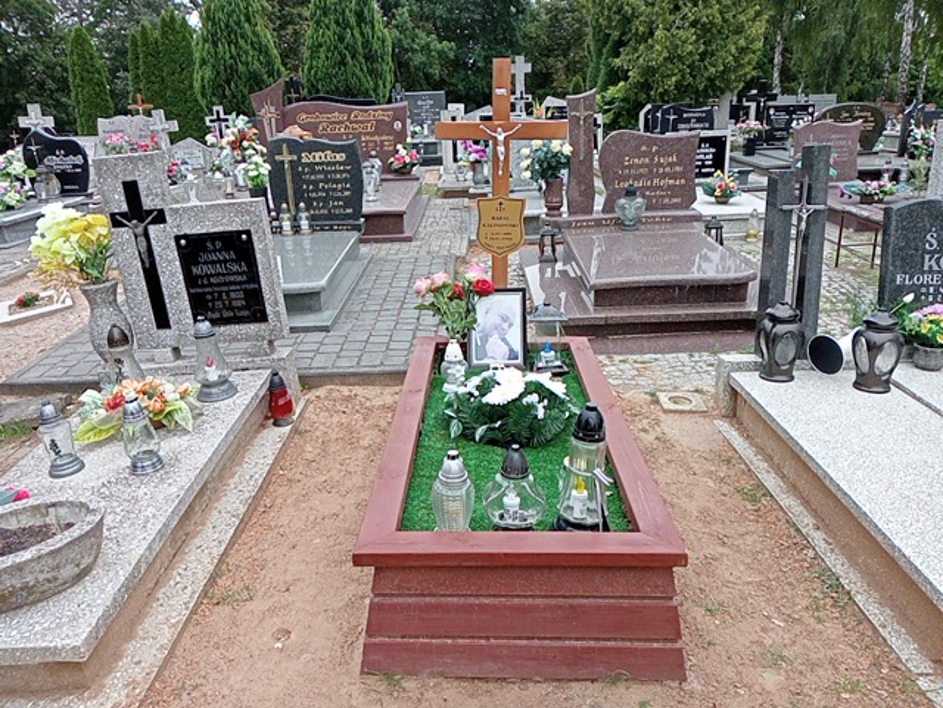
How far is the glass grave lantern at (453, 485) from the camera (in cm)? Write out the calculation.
Edges: (453, 449), (453, 531)
Real span ≈ 21.8 cm
Span in pixels = 531 − 449 = 82 px
Focal length ≈ 760 px
Distance from the camera = focal length × real span / span in pixels = 760 × 21.8 / 82 = 202.0 cm
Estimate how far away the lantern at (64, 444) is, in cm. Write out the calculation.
Edges: (49, 401), (67, 477)
Real span ≈ 29.0 cm
Span in pixels = √((67 − 49)² + (477 − 401)²) = 78 px
Distance from the camera = focal length × real span / span in pixels = 760 × 29.0 / 78 = 282.6 cm
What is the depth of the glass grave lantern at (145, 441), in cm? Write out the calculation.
Edges: (129, 397), (149, 474)
Real span ≈ 29.5 cm
Span in pixels = √((149 − 129)² + (474 − 397)²) = 80 px
Distance from the camera = focal length × real span / span in pixels = 760 × 29.5 / 80 = 280.2 cm
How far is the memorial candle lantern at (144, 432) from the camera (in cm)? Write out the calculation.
Edges: (129, 397), (149, 474)
Real span ≈ 29.5 cm
Span in pixels = √((149 − 129)² + (474 − 397)²) = 80 px
Distance from the camera = focal length × real span / span in pixels = 760 × 29.5 / 80 = 280.2 cm
